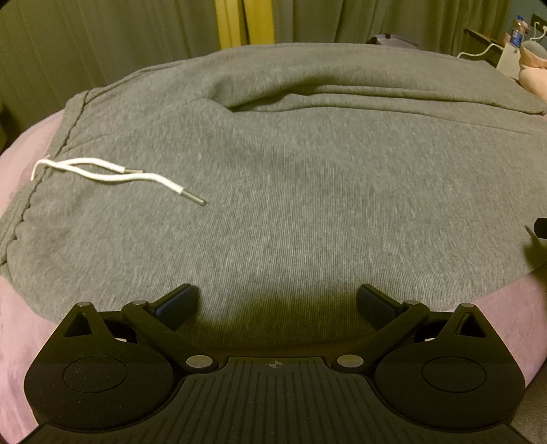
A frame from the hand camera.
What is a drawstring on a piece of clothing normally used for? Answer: Tightening or fastening it
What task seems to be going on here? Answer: The robot seems to be handling or folding a piece of clothing laid out on a surface.
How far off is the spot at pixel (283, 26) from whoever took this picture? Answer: 85.5 cm.
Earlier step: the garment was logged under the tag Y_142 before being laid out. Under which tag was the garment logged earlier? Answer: Y_142
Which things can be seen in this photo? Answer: A grey garment with a white drawstring lies on a pink surface, with a black gripper in front and a yellow strip and curtain-like fabric behind.
